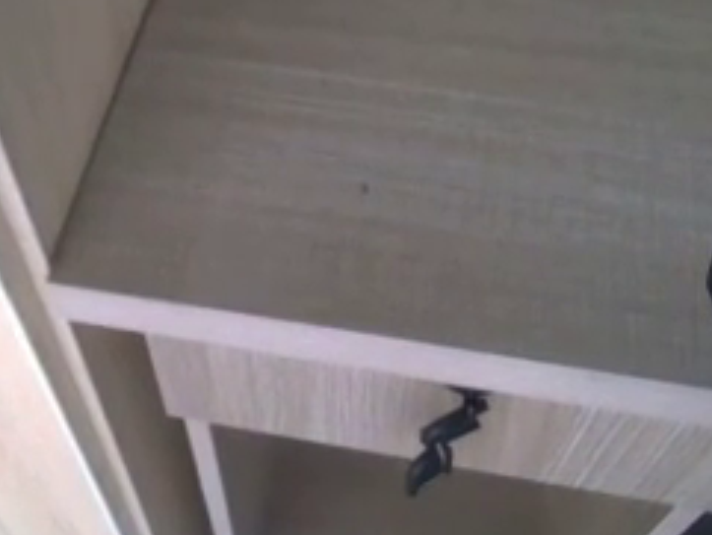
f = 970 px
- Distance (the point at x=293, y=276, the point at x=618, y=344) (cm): 12
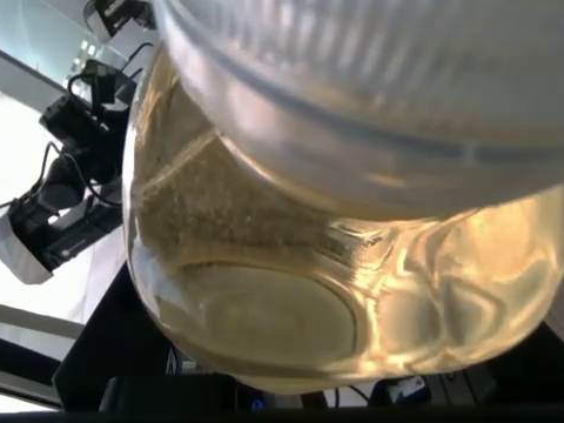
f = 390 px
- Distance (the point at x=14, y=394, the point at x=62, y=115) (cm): 38
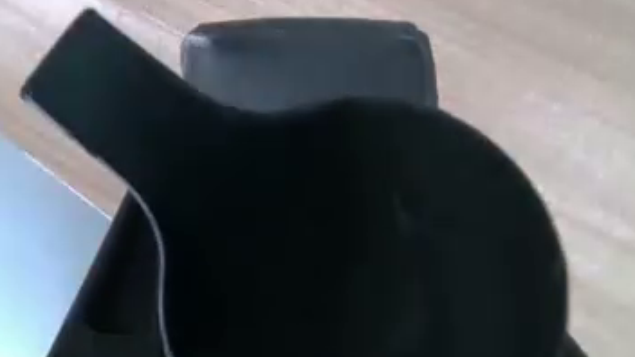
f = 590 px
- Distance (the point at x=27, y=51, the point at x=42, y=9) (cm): 4
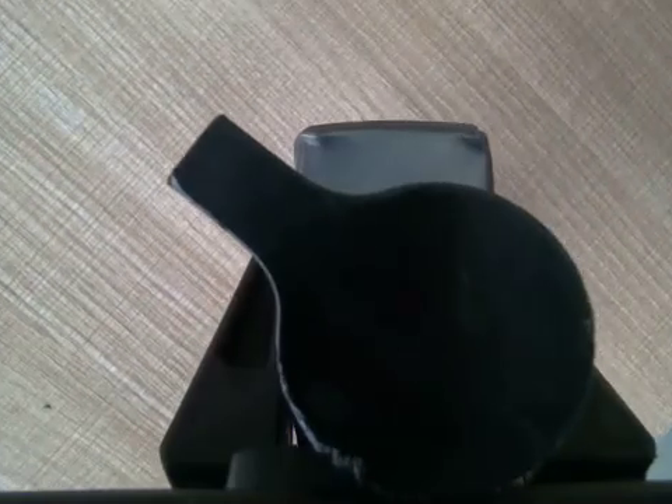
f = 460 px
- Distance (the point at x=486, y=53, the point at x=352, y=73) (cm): 6
